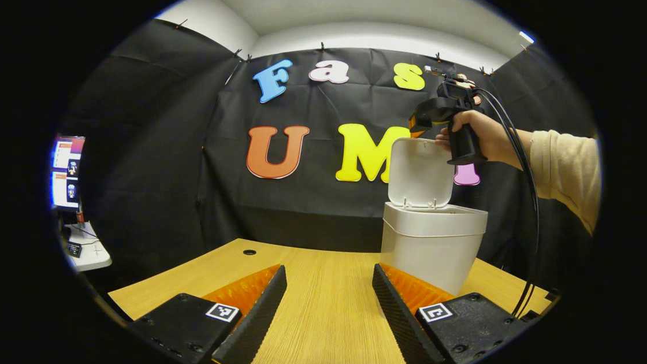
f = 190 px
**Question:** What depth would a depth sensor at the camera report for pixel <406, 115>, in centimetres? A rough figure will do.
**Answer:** 78 centimetres

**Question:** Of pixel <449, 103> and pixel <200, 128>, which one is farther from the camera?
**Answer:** pixel <200, 128>

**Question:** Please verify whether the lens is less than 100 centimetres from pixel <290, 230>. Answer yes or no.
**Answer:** yes

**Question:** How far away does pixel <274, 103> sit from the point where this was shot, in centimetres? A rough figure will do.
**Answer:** 83 centimetres

